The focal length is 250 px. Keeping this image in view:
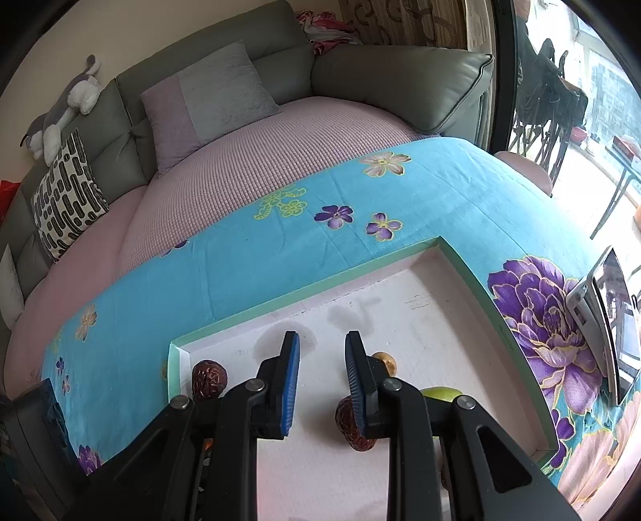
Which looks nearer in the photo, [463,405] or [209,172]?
[463,405]

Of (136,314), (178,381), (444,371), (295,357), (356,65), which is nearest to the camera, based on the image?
(295,357)

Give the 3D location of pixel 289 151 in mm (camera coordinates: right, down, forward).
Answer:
(-59, -241, 431)

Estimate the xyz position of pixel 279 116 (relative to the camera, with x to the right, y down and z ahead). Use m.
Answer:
(-0.113, -0.445, 0.575)

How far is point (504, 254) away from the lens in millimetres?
212

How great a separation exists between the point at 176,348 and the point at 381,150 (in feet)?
1.39

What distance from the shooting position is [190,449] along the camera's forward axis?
0.06 meters

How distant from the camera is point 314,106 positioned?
58.3 cm

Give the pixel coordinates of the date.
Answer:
[351,426]

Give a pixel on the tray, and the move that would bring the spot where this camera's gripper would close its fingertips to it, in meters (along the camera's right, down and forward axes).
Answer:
(305,294), offset (-0.014, -0.020, 0.092)

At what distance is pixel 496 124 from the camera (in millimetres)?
637

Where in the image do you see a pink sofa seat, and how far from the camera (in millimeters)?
[260,160], 434 millimeters

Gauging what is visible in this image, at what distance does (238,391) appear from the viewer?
0.08 meters

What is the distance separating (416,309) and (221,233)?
0.28 m

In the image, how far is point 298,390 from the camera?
193mm

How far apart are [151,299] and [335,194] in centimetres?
30.8

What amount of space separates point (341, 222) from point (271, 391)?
244 millimetres

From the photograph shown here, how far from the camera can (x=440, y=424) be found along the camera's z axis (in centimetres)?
6.2

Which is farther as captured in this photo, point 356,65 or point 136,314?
point 356,65

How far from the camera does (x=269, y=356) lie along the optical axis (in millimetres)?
216

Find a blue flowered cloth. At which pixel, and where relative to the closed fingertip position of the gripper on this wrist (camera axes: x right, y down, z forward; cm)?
(240, 260), offset (-10.0, -5.6, 16.7)
